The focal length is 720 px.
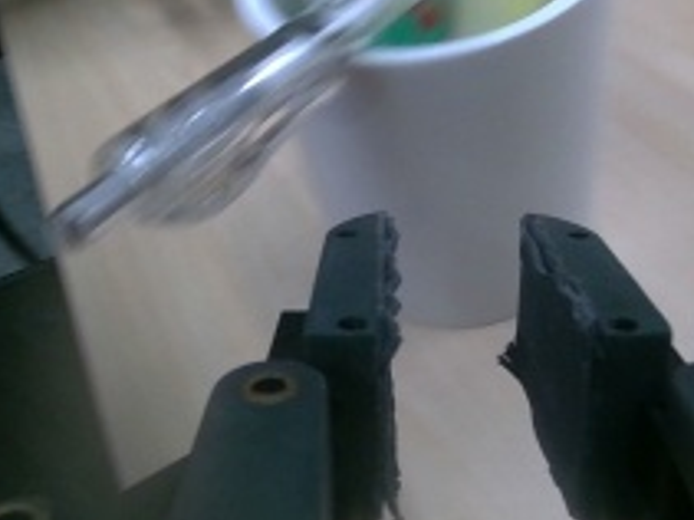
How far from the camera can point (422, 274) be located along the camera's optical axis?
0.186 metres

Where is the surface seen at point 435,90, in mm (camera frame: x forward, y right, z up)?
(135, 17, 33)

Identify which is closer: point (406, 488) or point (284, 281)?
point (406, 488)

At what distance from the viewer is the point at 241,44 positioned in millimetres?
321

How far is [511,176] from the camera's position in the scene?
158mm

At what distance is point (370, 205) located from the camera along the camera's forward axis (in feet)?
0.556

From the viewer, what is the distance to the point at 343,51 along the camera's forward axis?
13.7 centimetres

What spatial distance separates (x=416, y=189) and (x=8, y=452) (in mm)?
219

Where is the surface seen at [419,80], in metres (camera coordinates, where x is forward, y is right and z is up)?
(0.134, 0.014, 0.034)

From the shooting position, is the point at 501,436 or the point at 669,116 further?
the point at 669,116

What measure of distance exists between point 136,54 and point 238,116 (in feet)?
0.758

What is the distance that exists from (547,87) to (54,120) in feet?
0.789

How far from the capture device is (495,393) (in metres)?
0.190

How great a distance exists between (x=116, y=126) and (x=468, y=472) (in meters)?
0.206

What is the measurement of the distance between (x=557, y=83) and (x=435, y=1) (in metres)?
0.040

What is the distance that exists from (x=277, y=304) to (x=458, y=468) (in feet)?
0.251

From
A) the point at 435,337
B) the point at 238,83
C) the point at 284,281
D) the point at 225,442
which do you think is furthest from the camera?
the point at 284,281

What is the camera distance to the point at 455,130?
144mm

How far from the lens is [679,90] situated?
245 mm

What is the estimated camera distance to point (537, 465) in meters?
0.176

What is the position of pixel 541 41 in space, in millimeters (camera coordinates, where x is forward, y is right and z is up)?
(132, 37, 42)

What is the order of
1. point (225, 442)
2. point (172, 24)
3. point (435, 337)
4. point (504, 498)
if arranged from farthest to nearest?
1. point (172, 24)
2. point (435, 337)
3. point (504, 498)
4. point (225, 442)

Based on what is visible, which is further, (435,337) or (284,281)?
(284,281)
